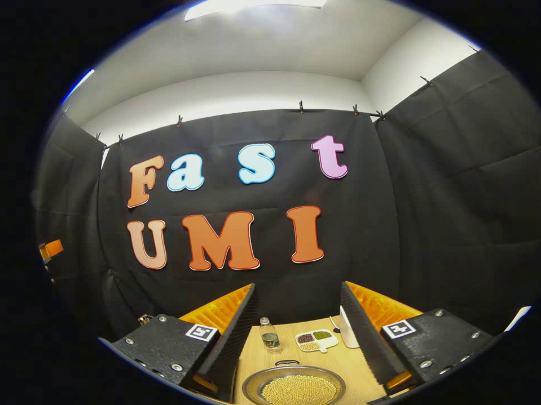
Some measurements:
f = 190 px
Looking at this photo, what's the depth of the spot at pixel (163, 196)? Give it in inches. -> 32.6
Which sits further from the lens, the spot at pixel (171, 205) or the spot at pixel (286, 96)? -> spot at pixel (286, 96)
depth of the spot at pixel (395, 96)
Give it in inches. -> 53.1
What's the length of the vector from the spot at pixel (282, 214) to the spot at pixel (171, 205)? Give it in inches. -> 22.1
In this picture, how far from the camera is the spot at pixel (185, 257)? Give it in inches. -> 30.2
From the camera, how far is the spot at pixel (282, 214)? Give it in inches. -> 33.4
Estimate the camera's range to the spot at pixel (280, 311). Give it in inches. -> 29.1
